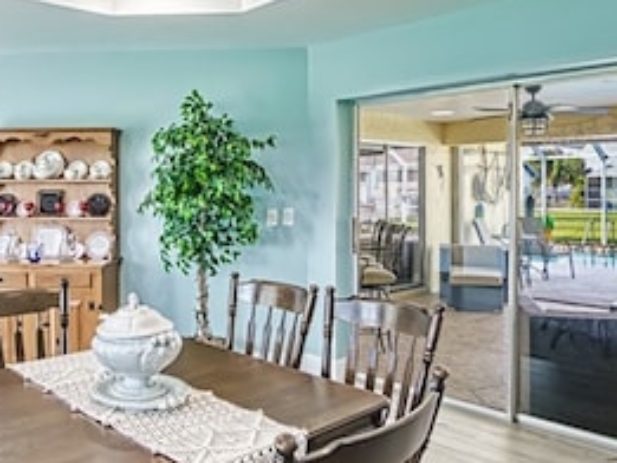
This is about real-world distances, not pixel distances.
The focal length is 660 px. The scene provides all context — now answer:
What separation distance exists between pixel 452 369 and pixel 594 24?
2.57 meters

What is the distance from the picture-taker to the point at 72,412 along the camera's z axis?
1950 mm

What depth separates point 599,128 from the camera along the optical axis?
3.86m

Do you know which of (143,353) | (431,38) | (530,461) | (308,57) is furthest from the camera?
(308,57)

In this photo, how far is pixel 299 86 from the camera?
5001 millimetres

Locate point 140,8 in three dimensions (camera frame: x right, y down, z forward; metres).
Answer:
(-1.04, -1.38, 3.98)

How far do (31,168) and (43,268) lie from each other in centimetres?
90

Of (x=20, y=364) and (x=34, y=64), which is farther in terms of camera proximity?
(x=34, y=64)

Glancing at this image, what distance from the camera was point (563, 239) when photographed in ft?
13.4

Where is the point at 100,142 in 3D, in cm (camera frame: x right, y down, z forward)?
(-164, -70, 505)

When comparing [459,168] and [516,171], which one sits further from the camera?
[459,168]

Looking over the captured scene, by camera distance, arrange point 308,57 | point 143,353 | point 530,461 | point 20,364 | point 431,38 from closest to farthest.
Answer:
point 143,353
point 20,364
point 530,461
point 431,38
point 308,57

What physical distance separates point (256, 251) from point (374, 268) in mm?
922

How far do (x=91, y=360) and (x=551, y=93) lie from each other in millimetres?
2963

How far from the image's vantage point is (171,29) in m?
4.34

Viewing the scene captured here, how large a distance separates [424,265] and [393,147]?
97 centimetres

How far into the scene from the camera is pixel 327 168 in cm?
489

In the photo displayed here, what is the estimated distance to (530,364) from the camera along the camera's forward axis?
414cm

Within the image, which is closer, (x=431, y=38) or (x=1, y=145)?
(x=431, y=38)

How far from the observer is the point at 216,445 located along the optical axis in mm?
1726

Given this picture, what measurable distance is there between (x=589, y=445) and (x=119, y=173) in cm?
368

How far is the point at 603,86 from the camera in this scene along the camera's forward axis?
12.4 feet

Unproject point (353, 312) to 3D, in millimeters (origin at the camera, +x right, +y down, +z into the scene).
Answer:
(163, 311, 2568)
